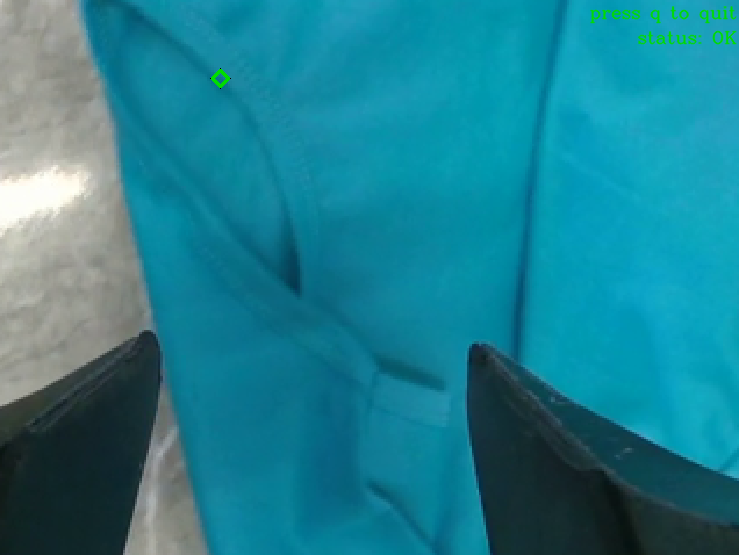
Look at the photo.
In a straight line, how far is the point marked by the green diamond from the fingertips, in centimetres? 14.9 cm
